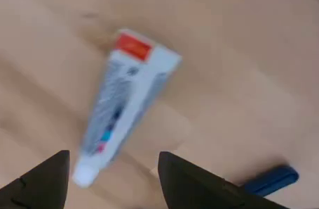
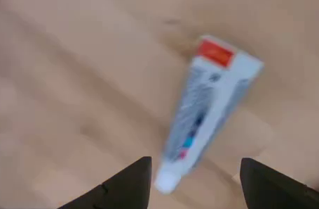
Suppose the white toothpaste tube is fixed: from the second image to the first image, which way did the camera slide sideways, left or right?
right
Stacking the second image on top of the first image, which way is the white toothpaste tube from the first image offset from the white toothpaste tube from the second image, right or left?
left
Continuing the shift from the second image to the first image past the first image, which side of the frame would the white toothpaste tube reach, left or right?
left
